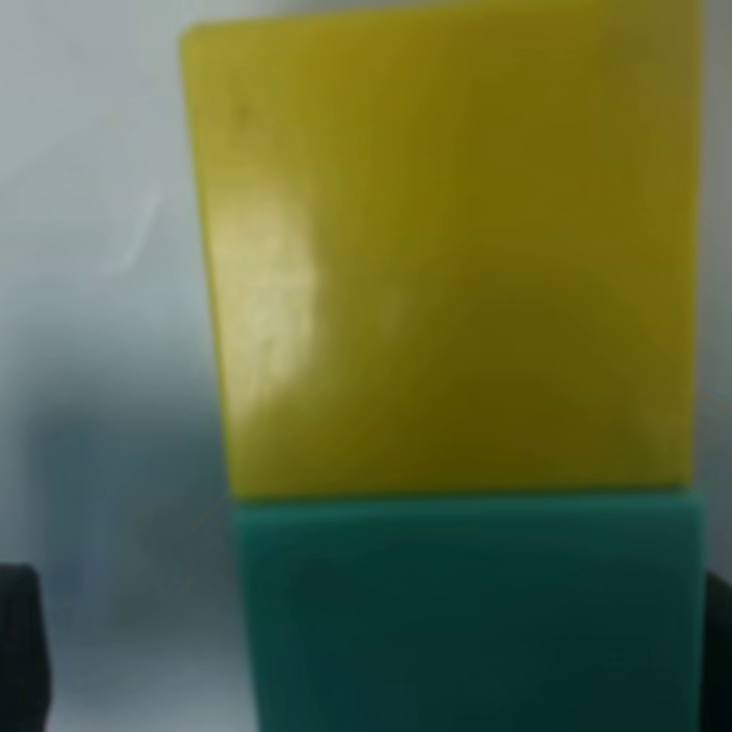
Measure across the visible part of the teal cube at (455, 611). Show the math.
Real size ≈ 4.4 cm
Edge pixels: (246, 611), (703, 611)
Size in pixels = 703 - 246 = 457 px
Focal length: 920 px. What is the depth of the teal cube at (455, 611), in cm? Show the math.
Depth = focal length × real size / size in pixels = 920 × 4.4 / 457 = 8.9 cm
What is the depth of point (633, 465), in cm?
8.6
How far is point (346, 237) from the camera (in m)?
0.085
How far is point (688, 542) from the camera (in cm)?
8.6
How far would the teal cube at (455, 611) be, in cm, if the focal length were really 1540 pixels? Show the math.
Depth = focal length × real size / size in pixels = 1540 × 4.4 / 457 = 14.8 cm
